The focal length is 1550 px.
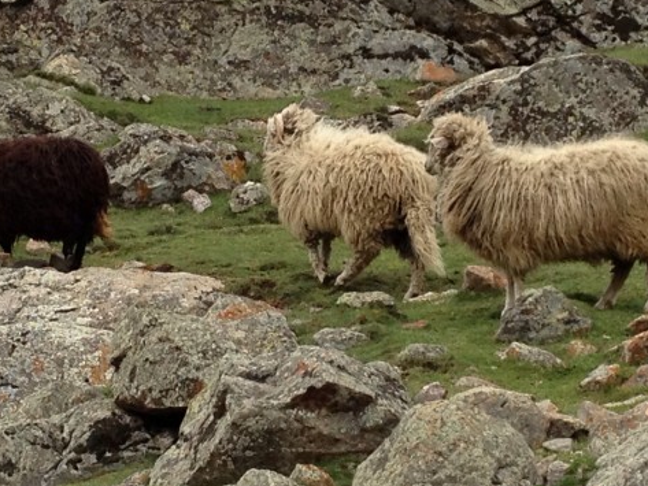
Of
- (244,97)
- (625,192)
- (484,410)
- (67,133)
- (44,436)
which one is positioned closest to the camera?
(484,410)

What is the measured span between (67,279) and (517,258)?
557 centimetres

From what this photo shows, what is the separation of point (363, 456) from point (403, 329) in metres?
6.17

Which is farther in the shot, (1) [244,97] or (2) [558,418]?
(1) [244,97]

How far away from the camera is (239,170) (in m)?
29.6

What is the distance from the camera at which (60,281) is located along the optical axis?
19.2 metres

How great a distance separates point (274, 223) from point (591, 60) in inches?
349

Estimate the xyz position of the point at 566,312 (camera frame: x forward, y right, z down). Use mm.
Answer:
(16696, 2612, 752)

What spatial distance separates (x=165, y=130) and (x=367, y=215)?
10146mm

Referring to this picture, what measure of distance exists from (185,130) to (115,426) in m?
19.7

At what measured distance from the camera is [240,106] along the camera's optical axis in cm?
3758

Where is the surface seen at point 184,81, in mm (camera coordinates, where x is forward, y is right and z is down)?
(40588, -3670, -4246)

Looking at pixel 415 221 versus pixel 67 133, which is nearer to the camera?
pixel 415 221

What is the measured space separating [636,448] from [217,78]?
106ft

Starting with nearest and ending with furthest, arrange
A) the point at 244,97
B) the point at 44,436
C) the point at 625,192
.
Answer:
1. the point at 44,436
2. the point at 625,192
3. the point at 244,97

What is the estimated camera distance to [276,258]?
23.3 m

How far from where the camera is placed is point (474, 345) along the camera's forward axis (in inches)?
647

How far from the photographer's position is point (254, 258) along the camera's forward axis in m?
23.3

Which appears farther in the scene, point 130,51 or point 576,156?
point 130,51

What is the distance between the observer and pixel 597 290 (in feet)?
62.5

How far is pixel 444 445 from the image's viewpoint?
9669mm

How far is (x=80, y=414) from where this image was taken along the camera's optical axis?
13995 mm

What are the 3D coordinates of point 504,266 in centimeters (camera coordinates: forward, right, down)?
(1825, 213, 27)
